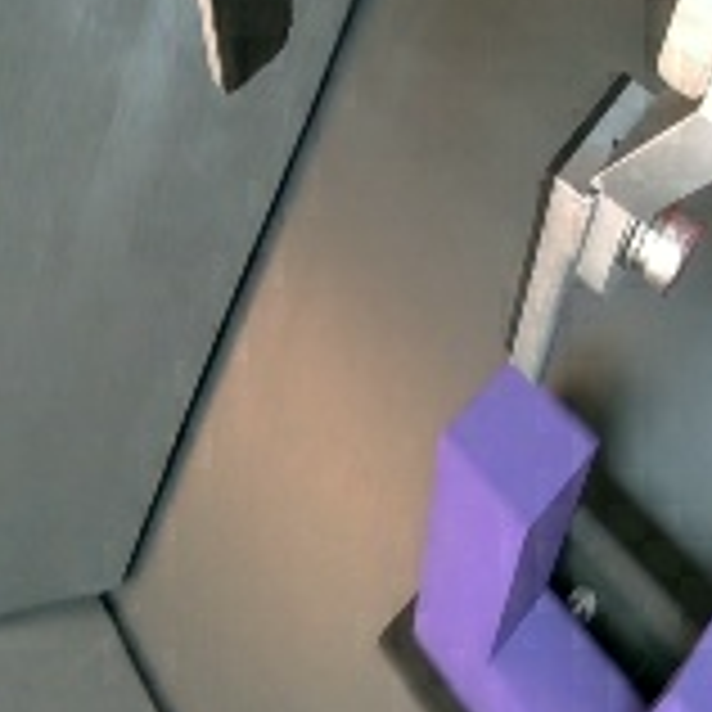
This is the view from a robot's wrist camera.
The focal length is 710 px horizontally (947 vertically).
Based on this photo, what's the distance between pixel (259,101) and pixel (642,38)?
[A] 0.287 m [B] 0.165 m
[B]
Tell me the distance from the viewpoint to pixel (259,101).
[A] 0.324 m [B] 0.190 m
[A]
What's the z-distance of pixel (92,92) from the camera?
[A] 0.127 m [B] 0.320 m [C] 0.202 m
[B]
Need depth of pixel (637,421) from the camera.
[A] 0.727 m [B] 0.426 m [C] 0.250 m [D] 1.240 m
[C]
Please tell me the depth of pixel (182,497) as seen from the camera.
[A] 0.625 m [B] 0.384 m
[B]
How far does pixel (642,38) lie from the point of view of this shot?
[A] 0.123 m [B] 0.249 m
[B]
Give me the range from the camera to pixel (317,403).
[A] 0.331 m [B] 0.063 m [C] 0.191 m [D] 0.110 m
[A]
